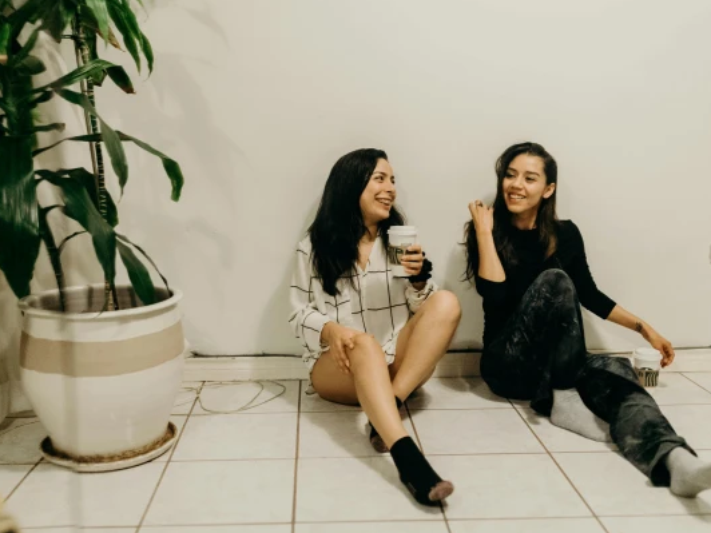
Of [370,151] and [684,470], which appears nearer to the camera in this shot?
[684,470]

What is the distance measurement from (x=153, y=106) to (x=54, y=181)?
26.4 inches

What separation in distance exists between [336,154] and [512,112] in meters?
0.61

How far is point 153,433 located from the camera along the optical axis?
175cm

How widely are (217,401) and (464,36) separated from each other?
1444mm

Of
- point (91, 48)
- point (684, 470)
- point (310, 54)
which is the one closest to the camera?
point (684, 470)

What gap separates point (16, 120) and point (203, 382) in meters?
1.10

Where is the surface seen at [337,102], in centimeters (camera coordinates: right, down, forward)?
(-6, -54, 217)

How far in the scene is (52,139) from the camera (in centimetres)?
202

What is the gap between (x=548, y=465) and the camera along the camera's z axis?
1.71 meters

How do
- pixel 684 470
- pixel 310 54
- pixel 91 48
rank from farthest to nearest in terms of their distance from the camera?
pixel 310 54 → pixel 91 48 → pixel 684 470

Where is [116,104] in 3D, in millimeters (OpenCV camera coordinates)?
(-771, -523, 2114)

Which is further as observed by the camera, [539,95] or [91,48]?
[539,95]

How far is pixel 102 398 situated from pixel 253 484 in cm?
42

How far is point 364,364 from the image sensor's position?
1.72 m

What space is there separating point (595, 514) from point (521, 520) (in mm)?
170

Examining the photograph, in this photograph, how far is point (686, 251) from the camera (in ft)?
7.67

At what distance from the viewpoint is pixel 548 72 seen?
2.19 metres

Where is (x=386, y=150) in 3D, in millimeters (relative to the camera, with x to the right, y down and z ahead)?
(105, -392, 2205)

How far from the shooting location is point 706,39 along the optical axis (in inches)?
86.5

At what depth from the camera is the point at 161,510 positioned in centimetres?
151

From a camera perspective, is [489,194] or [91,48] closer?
[91,48]

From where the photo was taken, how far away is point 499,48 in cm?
217
